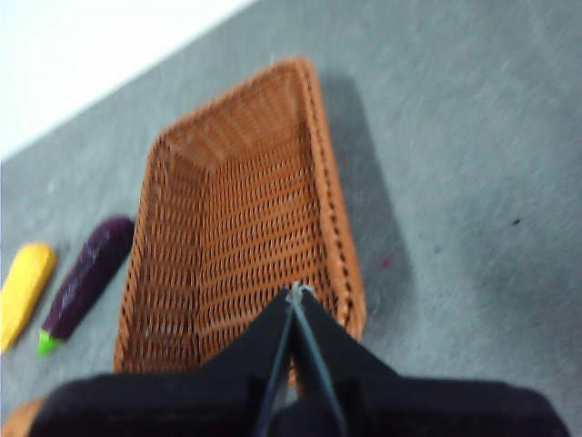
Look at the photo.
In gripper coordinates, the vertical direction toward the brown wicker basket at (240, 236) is down.
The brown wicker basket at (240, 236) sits 237 millimeters from the gripper's fingertips.
